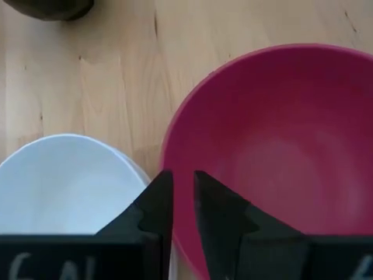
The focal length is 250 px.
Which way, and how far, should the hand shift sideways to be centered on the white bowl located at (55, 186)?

10.2 centimeters left, approximately.

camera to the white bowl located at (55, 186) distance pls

Close to 21.2 centimeters.

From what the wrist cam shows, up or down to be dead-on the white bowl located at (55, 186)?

Go down to aim at the white bowl located at (55, 186).

